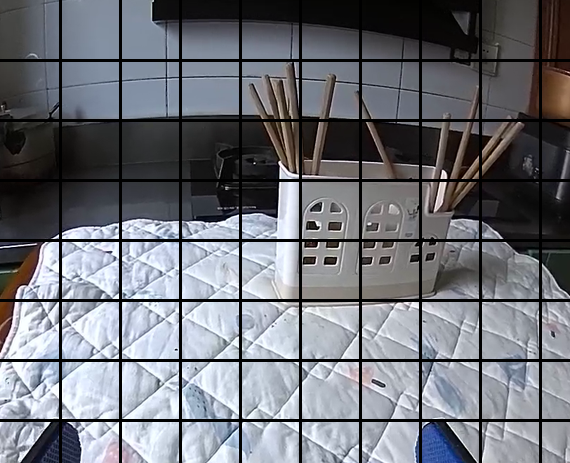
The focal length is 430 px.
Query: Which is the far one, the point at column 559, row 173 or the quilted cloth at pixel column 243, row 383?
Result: Looks like the point at column 559, row 173.
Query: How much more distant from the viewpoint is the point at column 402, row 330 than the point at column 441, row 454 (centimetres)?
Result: Estimated 33.6cm.
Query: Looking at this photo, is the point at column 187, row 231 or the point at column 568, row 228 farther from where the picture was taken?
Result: The point at column 568, row 228 is farther.
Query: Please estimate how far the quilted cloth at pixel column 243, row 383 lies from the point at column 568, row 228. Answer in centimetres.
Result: They're about 95.3cm apart.
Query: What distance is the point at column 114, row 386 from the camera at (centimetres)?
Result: 32.4cm, roughly.
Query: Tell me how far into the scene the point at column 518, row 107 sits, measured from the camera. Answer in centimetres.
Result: Close to 132.0cm.
